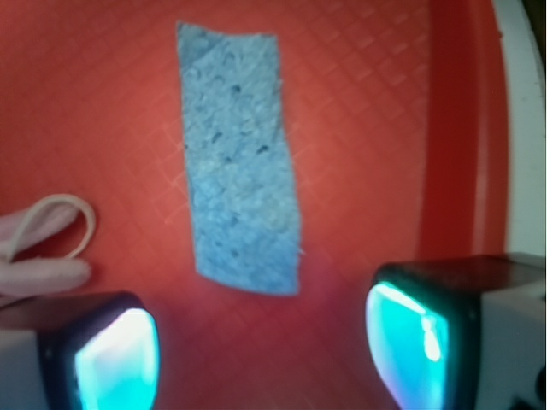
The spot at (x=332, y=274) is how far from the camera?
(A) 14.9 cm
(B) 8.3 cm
(B)

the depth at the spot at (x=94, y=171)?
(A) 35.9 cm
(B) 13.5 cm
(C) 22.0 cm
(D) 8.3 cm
(D)

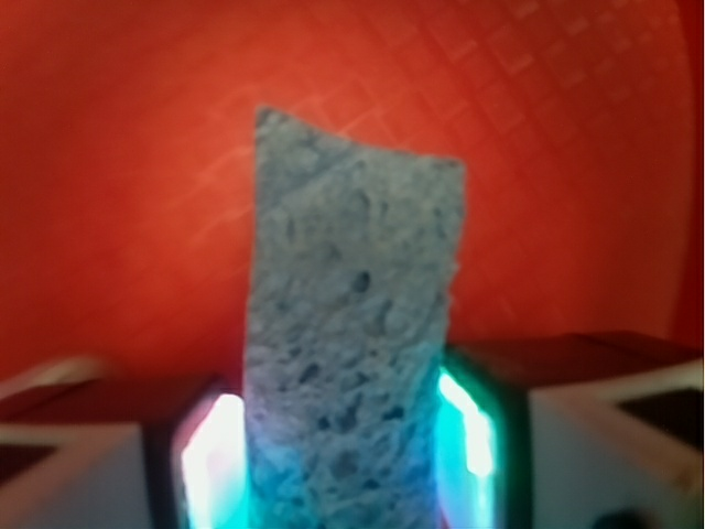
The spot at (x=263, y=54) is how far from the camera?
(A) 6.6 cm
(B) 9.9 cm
(A)

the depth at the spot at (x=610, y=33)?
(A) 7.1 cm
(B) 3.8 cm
(A)

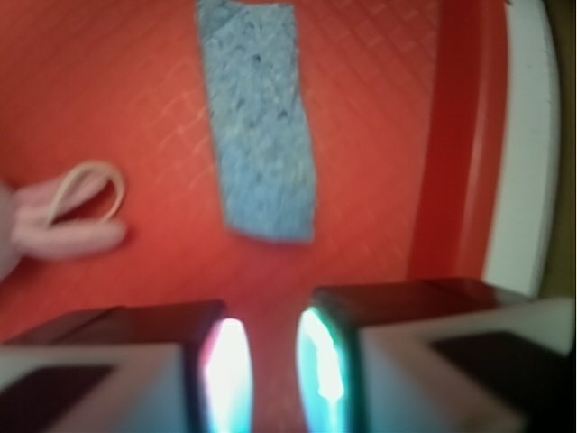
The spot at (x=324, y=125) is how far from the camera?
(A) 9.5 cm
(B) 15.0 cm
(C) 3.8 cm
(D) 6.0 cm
(A)

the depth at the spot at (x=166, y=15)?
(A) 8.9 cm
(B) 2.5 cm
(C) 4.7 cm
(A)

